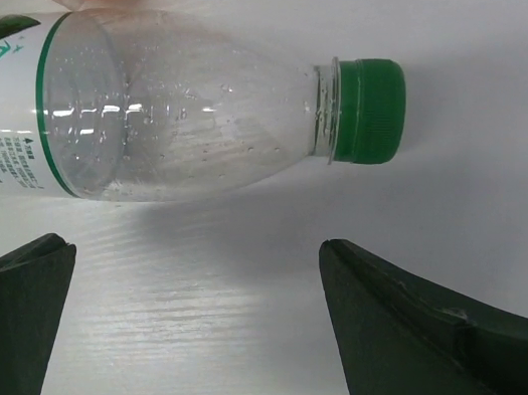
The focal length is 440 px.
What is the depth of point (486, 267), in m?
0.163
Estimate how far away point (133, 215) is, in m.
0.187
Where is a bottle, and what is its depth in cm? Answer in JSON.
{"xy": [91, 104], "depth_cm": 12.7}
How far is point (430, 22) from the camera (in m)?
0.157
